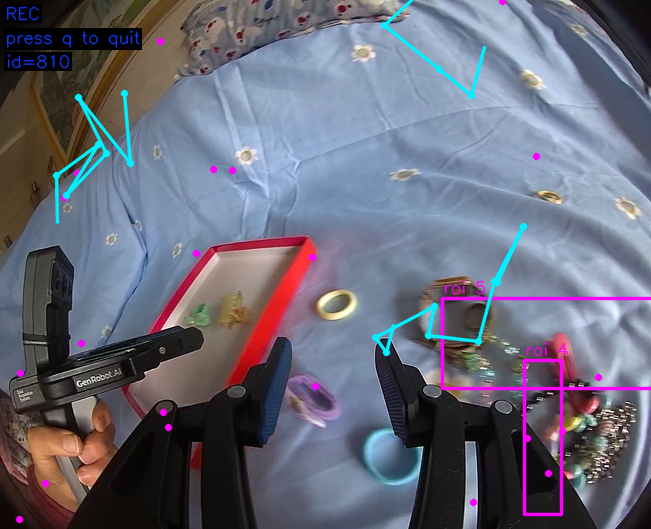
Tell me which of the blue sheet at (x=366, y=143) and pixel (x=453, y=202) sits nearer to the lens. pixel (x=453, y=202)
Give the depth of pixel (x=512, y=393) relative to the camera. 11.5 centimeters
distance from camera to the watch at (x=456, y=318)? 17.4 centimeters
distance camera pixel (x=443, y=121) 32.4 centimeters
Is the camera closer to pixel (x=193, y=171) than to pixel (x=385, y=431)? no
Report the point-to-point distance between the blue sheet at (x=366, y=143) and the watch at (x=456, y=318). 34.9 centimeters
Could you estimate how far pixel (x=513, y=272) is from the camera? 16.4 centimeters
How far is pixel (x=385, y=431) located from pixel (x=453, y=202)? 24.0 centimeters
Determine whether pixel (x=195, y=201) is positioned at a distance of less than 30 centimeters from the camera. no
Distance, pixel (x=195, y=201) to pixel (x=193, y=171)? 7.8 centimeters
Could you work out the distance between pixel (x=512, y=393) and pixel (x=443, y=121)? 40.0 centimeters
